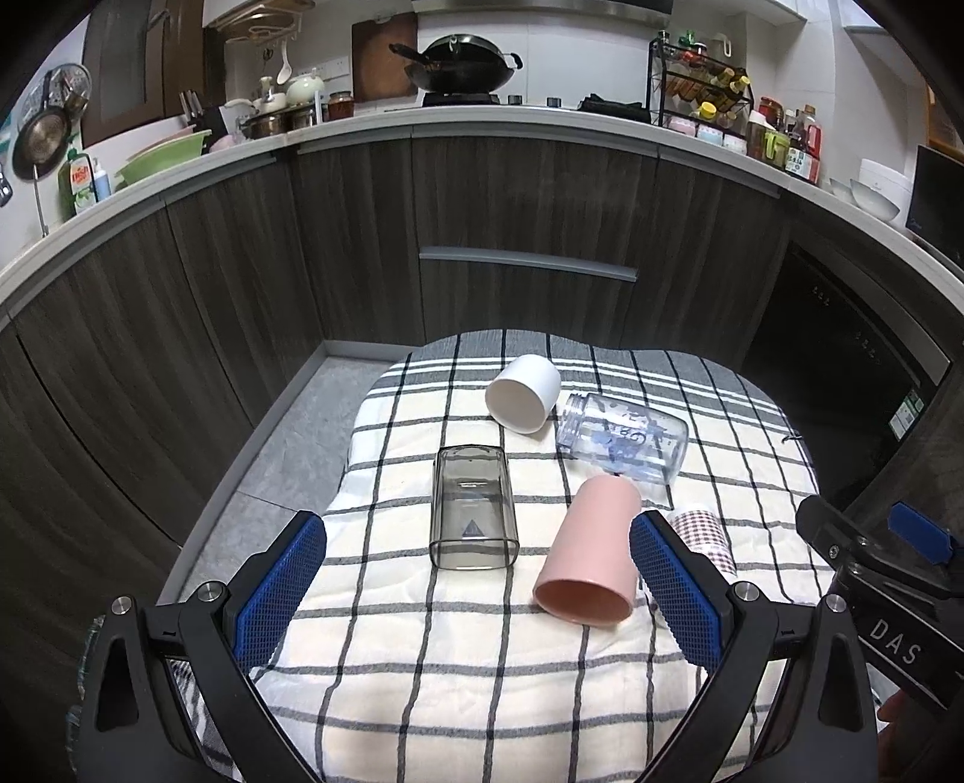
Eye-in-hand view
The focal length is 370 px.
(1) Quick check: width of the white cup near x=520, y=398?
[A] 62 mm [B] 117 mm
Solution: A
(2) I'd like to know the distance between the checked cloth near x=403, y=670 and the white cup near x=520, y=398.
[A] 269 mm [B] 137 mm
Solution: A
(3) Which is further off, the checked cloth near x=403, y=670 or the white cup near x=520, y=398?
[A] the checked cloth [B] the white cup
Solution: B
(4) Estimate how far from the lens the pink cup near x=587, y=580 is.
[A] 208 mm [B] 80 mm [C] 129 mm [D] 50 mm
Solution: A
